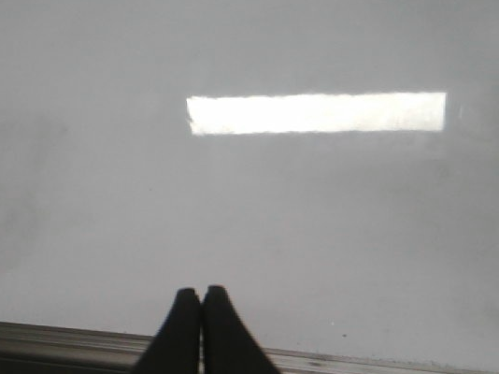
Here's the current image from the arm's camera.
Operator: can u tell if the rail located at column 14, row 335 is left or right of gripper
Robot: Left.
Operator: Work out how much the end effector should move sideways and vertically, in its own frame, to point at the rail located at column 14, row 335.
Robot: Left by 115 mm, then down by 108 mm.
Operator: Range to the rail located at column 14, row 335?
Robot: 283 mm.
